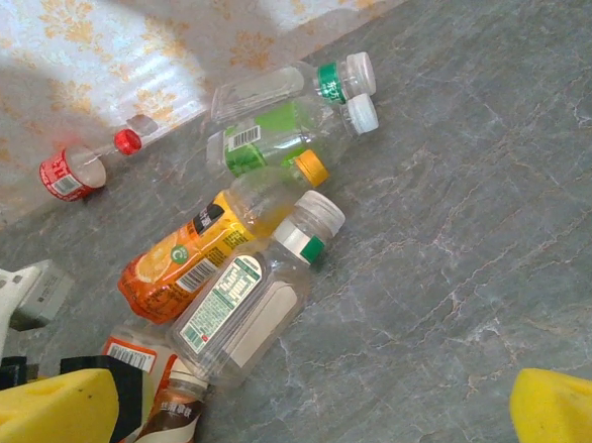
[INFO] the bottles near 242,307 from gripper fingertips: 193 mm
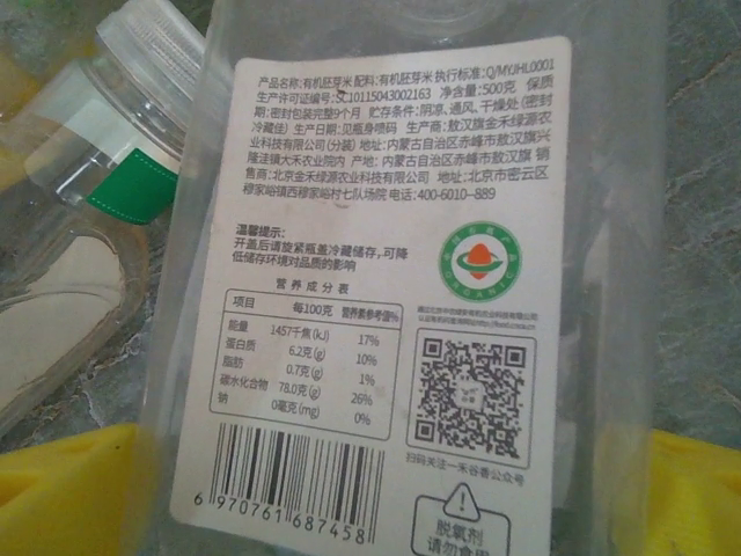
[INFO] the white printed label near 382,290 from gripper fingertips: 38 mm
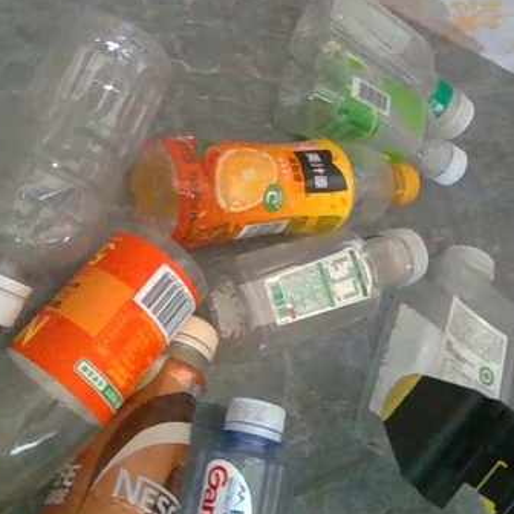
[INFO] the white printed label near 453,349 from gripper fingertips: 337 mm
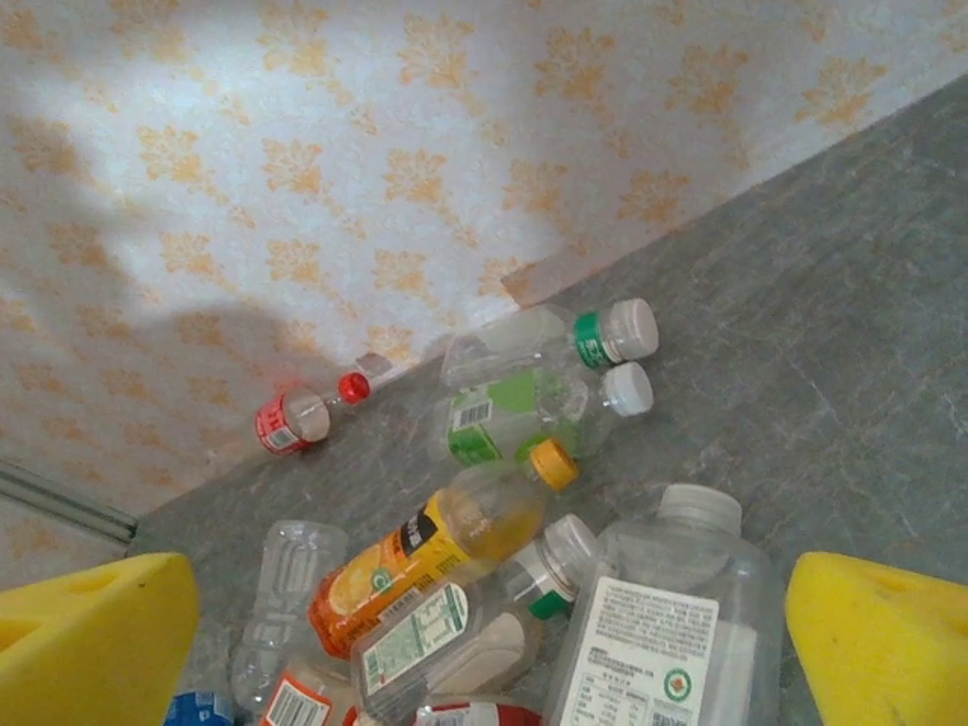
[INFO] the white label from gripper fingertips: 200 mm
